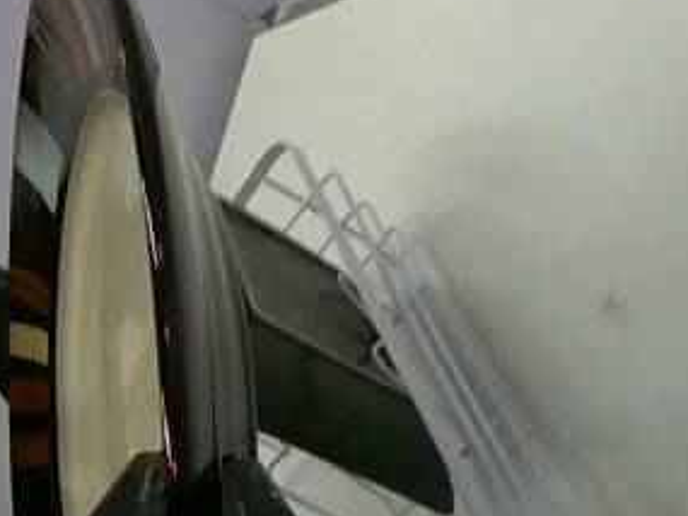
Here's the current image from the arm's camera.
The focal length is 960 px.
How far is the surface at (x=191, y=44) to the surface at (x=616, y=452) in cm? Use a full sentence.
The straight-line distance between the surface at (x=191, y=44) and the surface at (x=616, y=452) is 61.9 cm.
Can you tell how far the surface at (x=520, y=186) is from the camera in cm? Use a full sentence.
The distance between the lens and the surface at (x=520, y=186) is 56.4 cm.
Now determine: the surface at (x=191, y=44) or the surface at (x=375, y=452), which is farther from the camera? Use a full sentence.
Between the surface at (x=375, y=452) and the surface at (x=191, y=44), the one that lies farther from the camera is the surface at (x=191, y=44).
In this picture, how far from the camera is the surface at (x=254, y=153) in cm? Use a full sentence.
The camera is separated from the surface at (x=254, y=153) by 83.9 cm.
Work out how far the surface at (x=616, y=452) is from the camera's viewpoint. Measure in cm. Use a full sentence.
The surface at (x=616, y=452) lies at roughly 44.6 cm from the camera.
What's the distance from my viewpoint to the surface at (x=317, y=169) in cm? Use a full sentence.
In camera coordinates, the surface at (x=317, y=169) has a depth of 74.6 cm.
